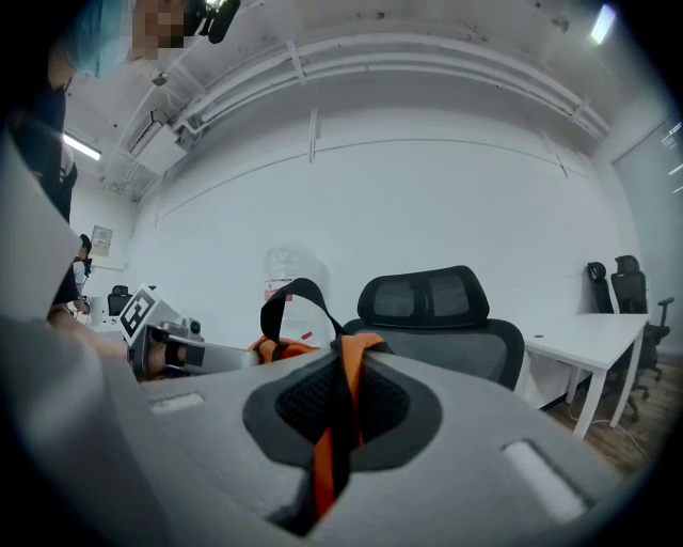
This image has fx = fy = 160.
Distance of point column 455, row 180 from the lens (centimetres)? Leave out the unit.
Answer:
88.0
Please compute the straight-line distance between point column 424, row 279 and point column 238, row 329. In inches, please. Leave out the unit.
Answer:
46.9
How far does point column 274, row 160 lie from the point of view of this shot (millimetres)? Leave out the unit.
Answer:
1175
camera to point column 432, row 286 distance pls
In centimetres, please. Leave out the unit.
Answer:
43.8
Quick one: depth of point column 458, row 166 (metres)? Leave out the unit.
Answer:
0.888
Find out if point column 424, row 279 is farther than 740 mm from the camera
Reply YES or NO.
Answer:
NO
